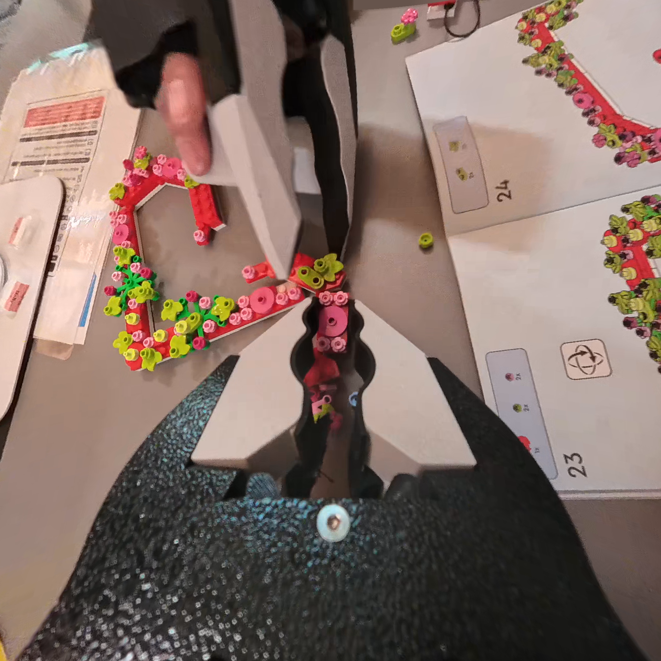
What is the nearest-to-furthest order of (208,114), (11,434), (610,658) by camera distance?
(610,658) → (208,114) → (11,434)

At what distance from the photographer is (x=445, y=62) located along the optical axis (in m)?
0.167

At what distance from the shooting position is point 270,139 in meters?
0.098

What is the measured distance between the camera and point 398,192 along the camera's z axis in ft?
0.534

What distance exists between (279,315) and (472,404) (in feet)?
0.397

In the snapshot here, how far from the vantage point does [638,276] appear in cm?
12.2

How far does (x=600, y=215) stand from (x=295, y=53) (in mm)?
159

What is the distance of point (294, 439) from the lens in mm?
70

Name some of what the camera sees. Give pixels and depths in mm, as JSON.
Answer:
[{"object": "loose lime round stud", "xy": [425, 240], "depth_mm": 151}, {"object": "open instruction booklet", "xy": [536, 286], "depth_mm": 133}]

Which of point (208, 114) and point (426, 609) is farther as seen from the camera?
point (208, 114)

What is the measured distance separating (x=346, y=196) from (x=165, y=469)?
13.7 cm

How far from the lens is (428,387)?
0.083m

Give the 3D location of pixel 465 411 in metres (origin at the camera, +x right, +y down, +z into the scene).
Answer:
(0.037, 0.022, 0.076)

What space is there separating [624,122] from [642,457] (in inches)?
5.95

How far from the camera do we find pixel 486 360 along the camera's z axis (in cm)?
13.3

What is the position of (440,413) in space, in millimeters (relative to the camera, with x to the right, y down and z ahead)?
(30, 22, 75)

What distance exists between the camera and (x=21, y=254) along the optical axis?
0.247m

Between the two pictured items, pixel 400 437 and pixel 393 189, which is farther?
pixel 393 189
